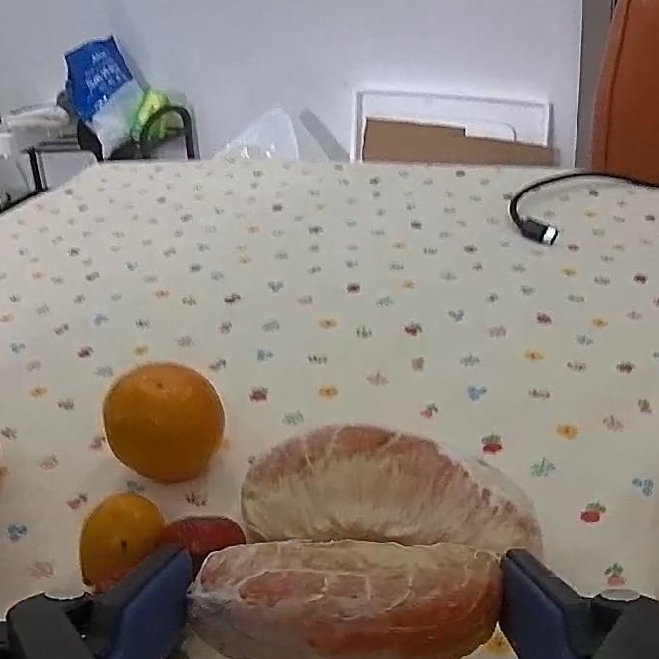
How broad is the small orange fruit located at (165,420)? 1.5 inches wide.
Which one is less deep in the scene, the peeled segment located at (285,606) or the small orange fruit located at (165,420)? Looks like the peeled segment.
